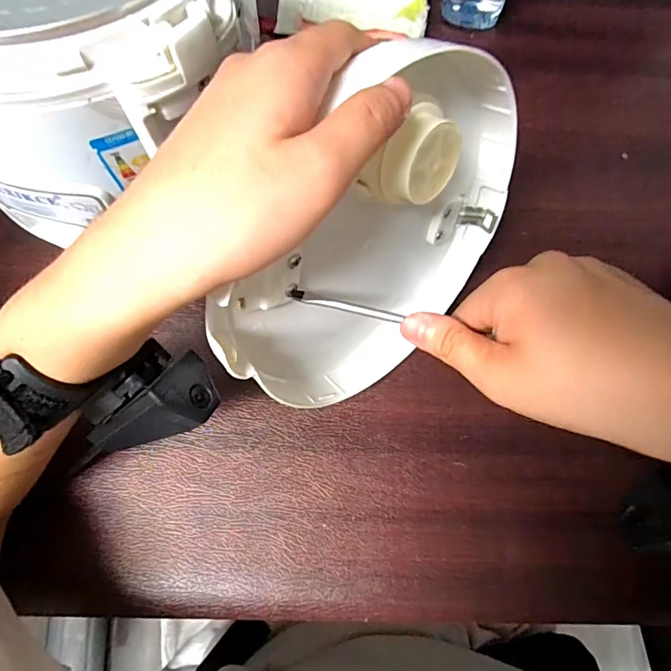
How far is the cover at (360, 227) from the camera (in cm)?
27.6
